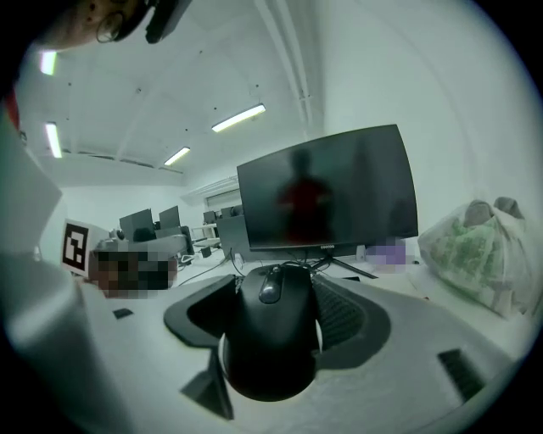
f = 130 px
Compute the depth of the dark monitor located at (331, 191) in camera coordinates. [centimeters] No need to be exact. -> Approximately 38 cm.
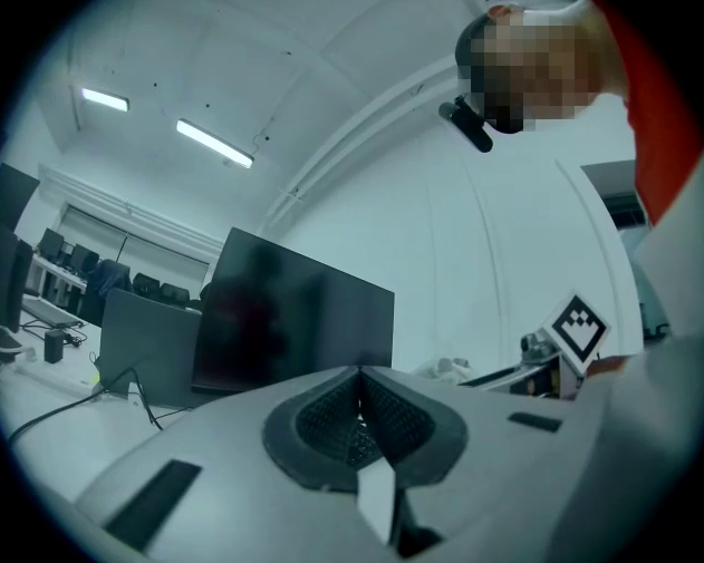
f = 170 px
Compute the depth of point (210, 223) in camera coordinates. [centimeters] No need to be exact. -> Approximately 250 cm.
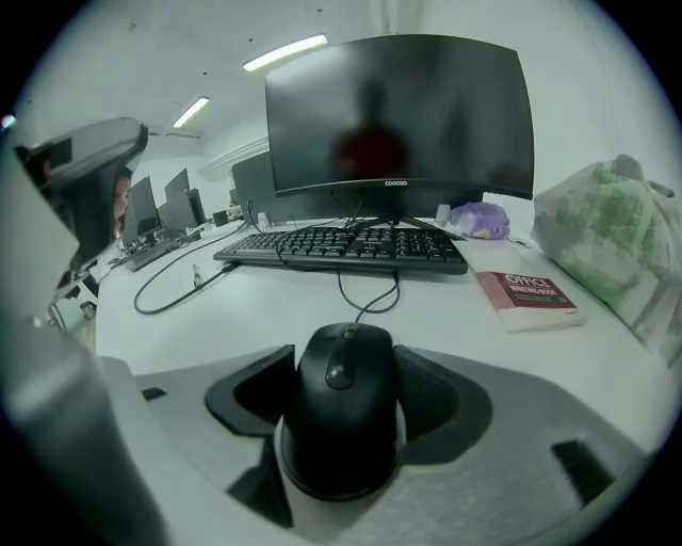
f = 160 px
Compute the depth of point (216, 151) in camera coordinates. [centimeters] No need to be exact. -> Approximately 309 cm.
